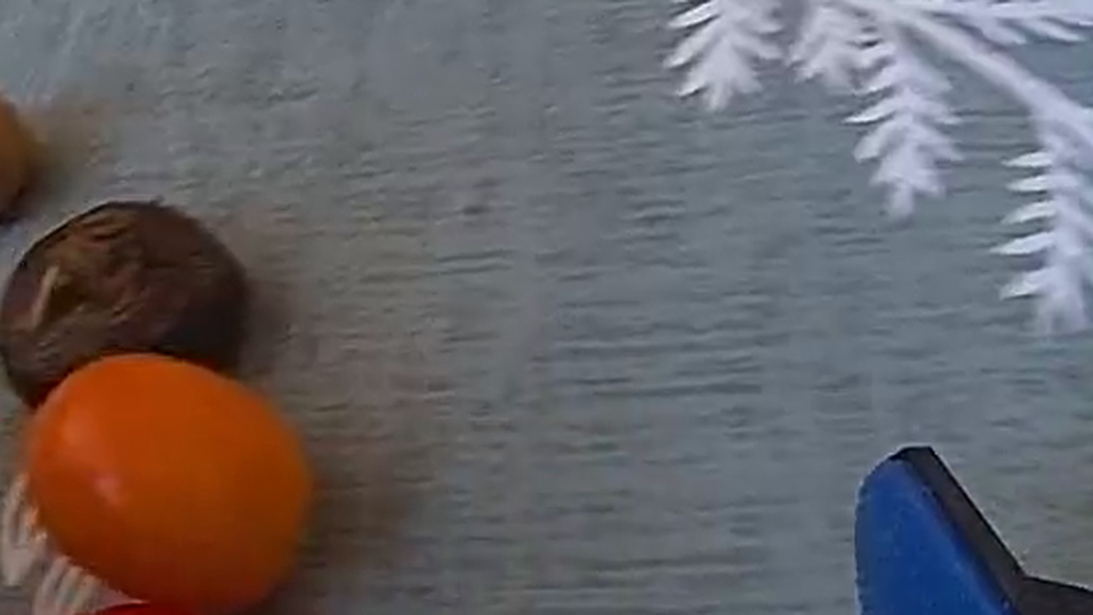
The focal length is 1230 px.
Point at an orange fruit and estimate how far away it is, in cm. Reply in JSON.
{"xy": [167, 479], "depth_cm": 15.4}
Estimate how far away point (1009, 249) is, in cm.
18.2
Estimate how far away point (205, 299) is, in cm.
19.2
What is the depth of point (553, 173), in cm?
21.5
